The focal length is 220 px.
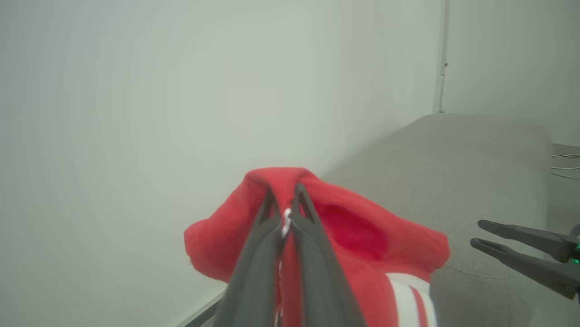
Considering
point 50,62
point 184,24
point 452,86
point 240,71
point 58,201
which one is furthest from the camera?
point 452,86

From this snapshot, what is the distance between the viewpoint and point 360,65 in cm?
94.9

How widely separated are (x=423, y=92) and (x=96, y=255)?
1565mm

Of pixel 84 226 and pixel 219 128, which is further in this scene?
pixel 219 128

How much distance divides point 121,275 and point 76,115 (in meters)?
0.388

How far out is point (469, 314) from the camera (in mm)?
366

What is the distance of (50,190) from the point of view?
0.409 metres

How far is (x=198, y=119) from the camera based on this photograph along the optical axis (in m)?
0.579

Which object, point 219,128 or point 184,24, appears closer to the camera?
point 184,24

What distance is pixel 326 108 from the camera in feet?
2.932

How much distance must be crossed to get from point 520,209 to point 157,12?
37.65 inches

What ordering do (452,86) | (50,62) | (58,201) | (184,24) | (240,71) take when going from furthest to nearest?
(452,86)
(240,71)
(184,24)
(58,201)
(50,62)

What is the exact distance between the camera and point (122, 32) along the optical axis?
430 millimetres

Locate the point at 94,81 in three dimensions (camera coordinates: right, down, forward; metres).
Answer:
(-0.392, -0.179, 0.420)

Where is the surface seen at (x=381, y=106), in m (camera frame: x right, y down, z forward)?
(0.462, -0.337, 1.143)

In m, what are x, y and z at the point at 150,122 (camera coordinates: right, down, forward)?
(-0.329, -0.113, 0.505)

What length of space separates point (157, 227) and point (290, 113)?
541 millimetres

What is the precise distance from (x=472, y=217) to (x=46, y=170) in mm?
898

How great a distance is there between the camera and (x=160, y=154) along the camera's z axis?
1.758ft

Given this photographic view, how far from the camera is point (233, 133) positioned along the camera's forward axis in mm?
657

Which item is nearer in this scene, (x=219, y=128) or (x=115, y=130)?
(x=115, y=130)

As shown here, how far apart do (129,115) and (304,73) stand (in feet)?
1.781

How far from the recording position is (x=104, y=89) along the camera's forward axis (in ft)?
1.425
